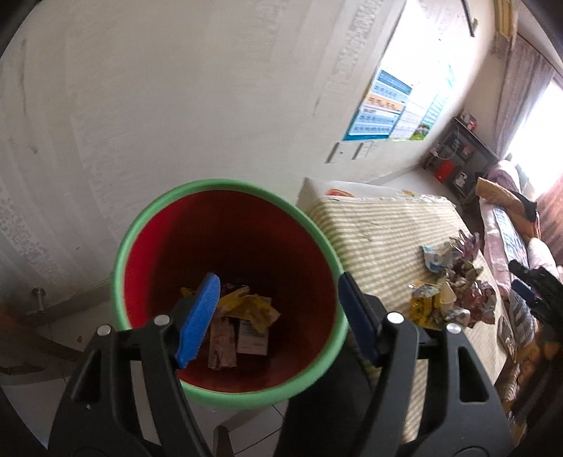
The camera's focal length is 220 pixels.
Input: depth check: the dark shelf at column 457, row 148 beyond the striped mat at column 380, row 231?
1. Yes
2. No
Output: 1. Yes
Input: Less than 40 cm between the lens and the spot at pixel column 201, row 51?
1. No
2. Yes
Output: 2. Yes
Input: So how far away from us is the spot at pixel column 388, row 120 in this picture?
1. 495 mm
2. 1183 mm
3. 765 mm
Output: 3. 765 mm
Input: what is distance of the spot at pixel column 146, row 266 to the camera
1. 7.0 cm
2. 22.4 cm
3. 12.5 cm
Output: 2. 22.4 cm
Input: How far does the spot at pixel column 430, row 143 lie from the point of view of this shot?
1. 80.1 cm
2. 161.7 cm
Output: 2. 161.7 cm
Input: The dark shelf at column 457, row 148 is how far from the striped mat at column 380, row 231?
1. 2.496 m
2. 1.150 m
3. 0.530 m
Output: 1. 2.496 m
